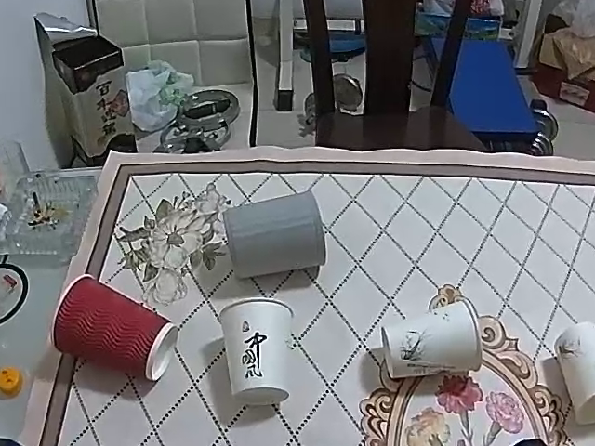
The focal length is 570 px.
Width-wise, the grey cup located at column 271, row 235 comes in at 10.3 cm.
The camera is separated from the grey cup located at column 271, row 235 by 60.2 cm.
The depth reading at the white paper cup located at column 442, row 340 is 52.3 cm.
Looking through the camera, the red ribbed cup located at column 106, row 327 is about 54.1 cm away.
